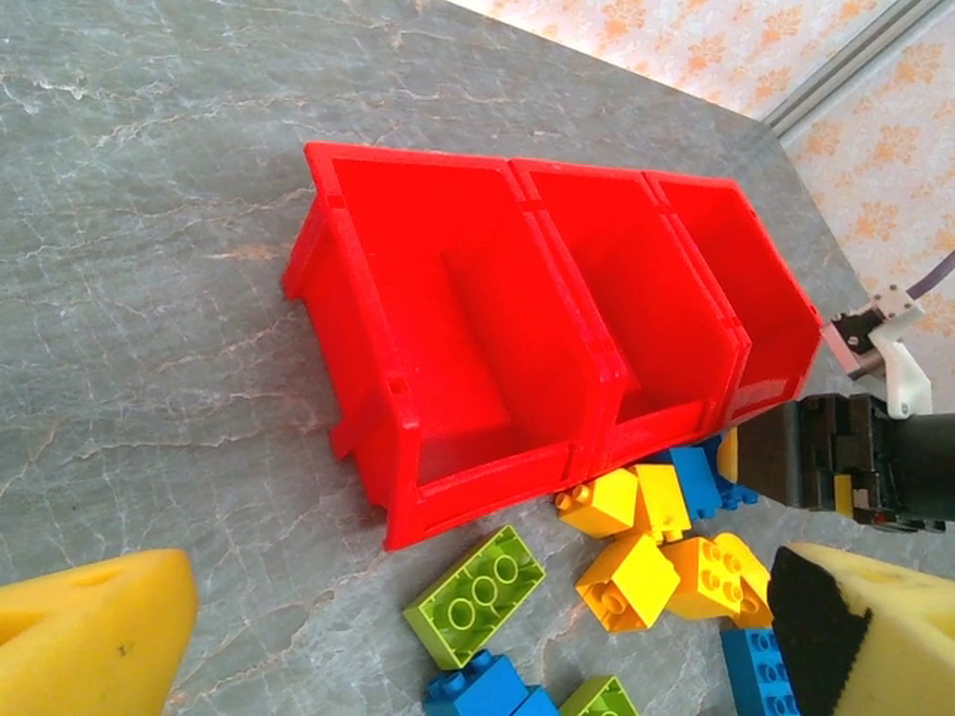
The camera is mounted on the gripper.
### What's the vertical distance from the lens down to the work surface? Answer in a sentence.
The lens's height over the work surface is 26.9 centimeters.

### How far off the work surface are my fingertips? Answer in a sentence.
To bring its tips level with the work surface, the hand must descend 18.3 centimeters.

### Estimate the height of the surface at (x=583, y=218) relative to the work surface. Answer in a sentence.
Relative to the work surface, the height of the surface at (x=583, y=218) is 4.6 centimeters.

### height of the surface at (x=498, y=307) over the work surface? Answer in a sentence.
The surface at (x=498, y=307) is 3.3 centimeters above the work surface.

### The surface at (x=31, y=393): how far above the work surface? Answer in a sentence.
Measured up from the work surface, the surface at (x=31, y=393) is at 0.0 centimeters.

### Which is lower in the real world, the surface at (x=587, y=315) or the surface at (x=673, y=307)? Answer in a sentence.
The one that's lower is the surface at (x=673, y=307).

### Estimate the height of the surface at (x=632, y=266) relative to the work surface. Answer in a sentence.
Relative to the work surface, the height of the surface at (x=632, y=266) is 4.3 centimeters.

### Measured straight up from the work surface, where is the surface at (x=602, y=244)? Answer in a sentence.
Relative to the work surface, the height of the surface at (x=602, y=244) is 3.3 centimeters.

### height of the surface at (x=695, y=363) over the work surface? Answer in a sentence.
The surface at (x=695, y=363) is 5.1 centimeters above the work surface.

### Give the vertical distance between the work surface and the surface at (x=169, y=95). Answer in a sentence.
Relative to the work surface, the height of the surface at (x=169, y=95) is 0.0 centimeters.

